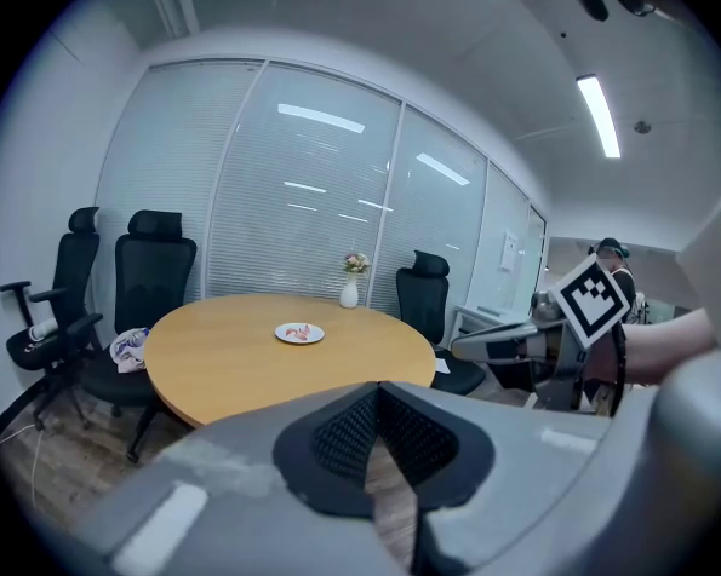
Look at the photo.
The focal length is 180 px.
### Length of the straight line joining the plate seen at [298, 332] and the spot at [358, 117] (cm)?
142

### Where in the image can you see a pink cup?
can't see any pink cup

